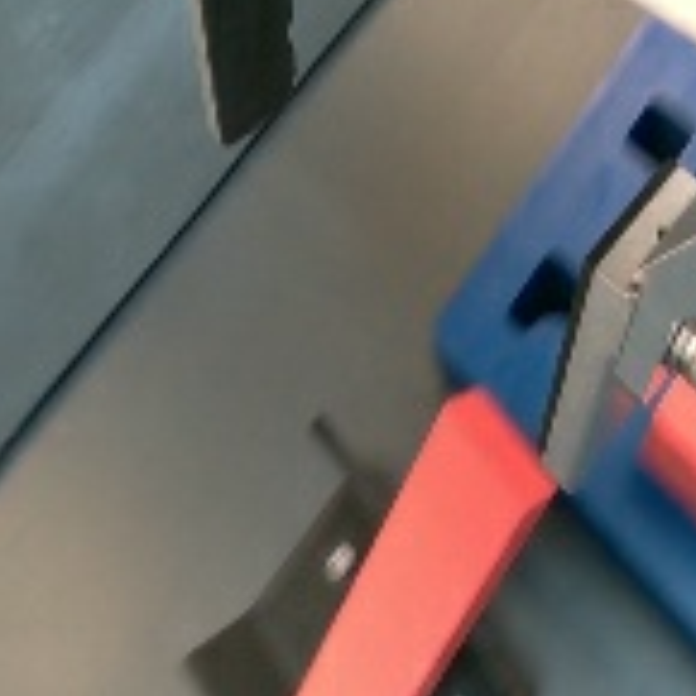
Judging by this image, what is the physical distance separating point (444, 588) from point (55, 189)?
27.4 cm

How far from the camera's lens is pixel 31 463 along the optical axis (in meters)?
0.424

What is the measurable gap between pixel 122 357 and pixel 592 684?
27.9 cm

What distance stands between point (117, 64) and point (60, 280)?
0.094 m

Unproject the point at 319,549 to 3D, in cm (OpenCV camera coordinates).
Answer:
(-1.4, 7.4, 36.6)

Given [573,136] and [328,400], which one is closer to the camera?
[573,136]

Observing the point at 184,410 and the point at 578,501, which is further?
the point at 184,410

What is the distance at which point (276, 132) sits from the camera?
0.440 metres

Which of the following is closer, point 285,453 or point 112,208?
point 285,453

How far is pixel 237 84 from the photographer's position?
0.161 metres

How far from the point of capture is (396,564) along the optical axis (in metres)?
0.277

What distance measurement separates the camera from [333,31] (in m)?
0.440

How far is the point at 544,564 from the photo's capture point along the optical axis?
346 millimetres

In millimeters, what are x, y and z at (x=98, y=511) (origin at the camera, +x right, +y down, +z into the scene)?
(-136, 67, 407)

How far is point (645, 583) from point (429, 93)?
0.229 metres

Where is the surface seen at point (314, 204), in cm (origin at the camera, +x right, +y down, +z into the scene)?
(-1.9, -6.0, 42.3)

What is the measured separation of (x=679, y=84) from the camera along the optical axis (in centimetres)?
33.7

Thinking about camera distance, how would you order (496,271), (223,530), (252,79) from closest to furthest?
(252,79), (496,271), (223,530)

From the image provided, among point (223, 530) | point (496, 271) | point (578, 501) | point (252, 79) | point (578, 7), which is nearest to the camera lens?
point (252, 79)

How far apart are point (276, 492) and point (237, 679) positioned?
75 millimetres

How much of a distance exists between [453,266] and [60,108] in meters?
0.218

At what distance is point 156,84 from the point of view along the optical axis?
41.6 cm

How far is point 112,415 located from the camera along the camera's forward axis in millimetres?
419
